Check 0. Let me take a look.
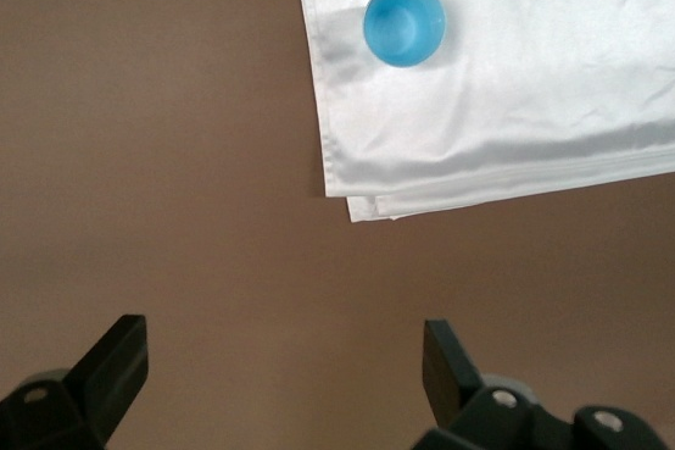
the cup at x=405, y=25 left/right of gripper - Right
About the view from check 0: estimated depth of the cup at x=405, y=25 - 0.417 m
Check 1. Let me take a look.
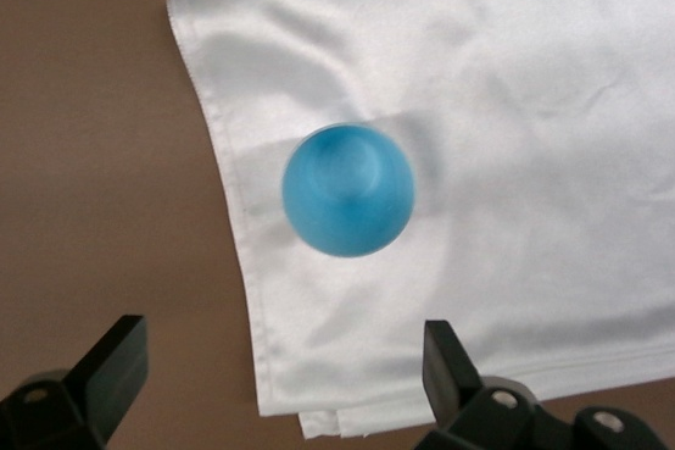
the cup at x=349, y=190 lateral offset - Right by 0.028 m
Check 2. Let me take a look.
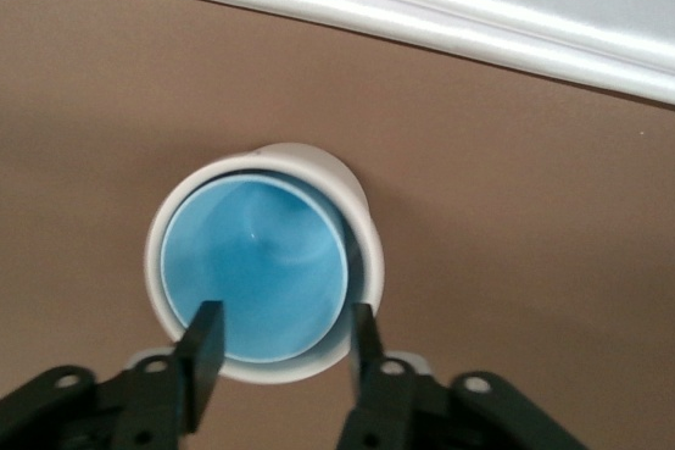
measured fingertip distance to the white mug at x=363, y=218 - 0.053 m
